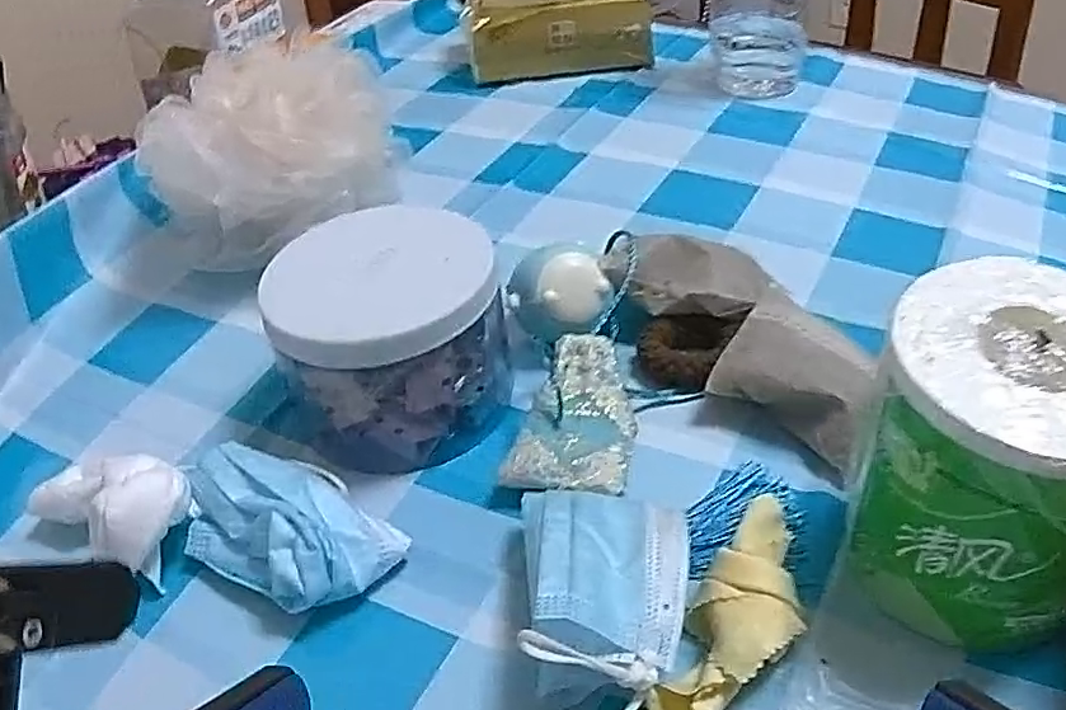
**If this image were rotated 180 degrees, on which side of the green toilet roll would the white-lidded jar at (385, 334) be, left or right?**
Right

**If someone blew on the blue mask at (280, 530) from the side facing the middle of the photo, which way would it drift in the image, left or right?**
Left

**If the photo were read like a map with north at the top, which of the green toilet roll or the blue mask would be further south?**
The blue mask

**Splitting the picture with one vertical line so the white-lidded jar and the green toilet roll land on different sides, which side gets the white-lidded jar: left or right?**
Left

